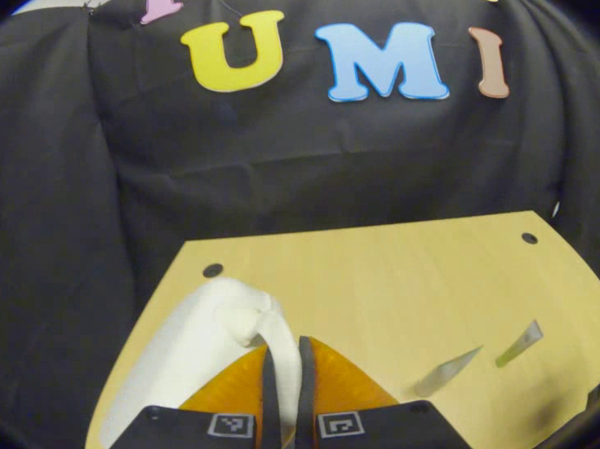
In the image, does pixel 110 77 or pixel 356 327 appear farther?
pixel 110 77

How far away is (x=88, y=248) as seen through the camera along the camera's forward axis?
0.87 metres

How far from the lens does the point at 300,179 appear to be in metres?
0.98

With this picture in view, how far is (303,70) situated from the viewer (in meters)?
0.81

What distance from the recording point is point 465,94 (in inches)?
30.53

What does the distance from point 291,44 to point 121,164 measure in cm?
95.2

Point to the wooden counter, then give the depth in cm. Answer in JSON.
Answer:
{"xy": [387, 281], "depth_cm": 61.6}

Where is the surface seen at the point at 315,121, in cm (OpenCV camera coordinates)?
(6.0, -43.5, 89.6)

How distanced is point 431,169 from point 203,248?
0.93 m

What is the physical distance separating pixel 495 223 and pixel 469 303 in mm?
448

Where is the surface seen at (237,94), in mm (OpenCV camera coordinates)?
(-226, -558, 847)

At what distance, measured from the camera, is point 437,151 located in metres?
0.90

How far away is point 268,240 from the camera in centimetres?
85.8

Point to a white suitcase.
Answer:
[199,346]

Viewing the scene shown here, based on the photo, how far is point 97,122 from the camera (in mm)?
887

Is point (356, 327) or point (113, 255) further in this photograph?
point (113, 255)

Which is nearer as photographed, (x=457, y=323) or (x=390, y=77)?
(x=457, y=323)

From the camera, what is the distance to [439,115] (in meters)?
0.83

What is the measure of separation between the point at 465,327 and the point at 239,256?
2.197 ft
